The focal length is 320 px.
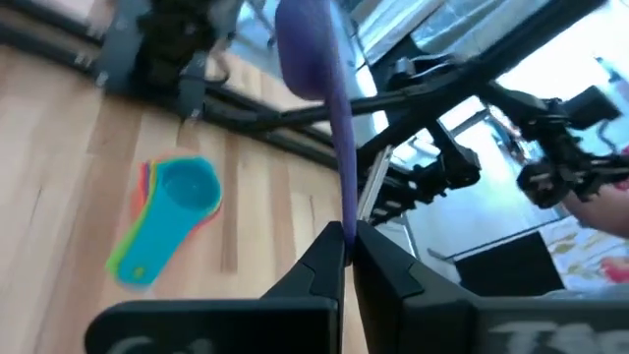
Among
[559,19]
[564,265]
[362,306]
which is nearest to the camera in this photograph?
[362,306]

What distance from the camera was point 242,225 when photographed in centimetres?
42.6

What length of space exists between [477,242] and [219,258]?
84.73 inches

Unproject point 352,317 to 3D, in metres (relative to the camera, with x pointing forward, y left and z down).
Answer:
(0.471, -0.051, 0.203)

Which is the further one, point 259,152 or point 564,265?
point 564,265

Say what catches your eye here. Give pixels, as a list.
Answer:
- cup (308, 44)

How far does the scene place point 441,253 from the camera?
7.199 ft

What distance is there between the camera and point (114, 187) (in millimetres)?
337

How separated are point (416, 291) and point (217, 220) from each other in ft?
1.23

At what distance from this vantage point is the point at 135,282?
25.9 centimetres

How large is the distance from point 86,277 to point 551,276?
1.91 m

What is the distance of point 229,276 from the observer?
0.37 metres

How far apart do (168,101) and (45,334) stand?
28.0 centimetres

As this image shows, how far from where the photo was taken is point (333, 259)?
76mm

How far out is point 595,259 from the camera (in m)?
1.45

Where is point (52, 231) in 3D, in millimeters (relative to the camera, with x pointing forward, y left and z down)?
(282, 237, 46)

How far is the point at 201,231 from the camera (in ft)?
1.25

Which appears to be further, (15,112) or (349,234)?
(15,112)
